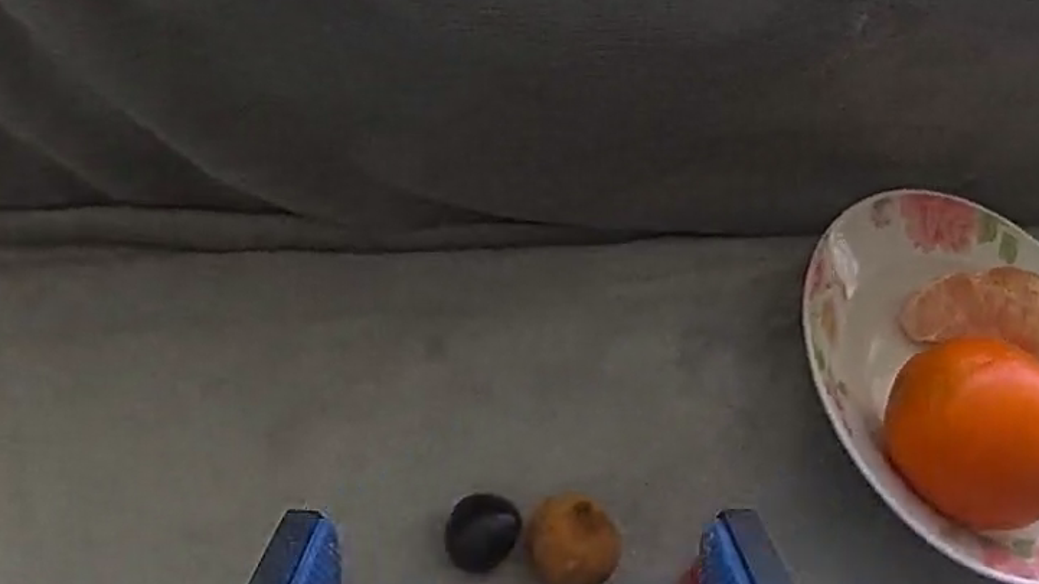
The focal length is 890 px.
- Which is the narrower of the two in the real world, the small brown fruit at (574,538) or the orange at (982,434)?
- the small brown fruit
- Toward which side of the frame must the plate at (885,245) be moved to get to the small brown fruit at (574,538)? Say left or right.
- left
- For reaching the small brown fruit at (574,538), does the plate at (885,245) go up or down in the picture?
- down
- Should the orange at (982,434) be moved right or left so that it lands in the horizontal middle of the photo?
- left
- Down or up: in the picture, where is the orange at (982,434) compared with the small brown fruit at (574,538)?
- up
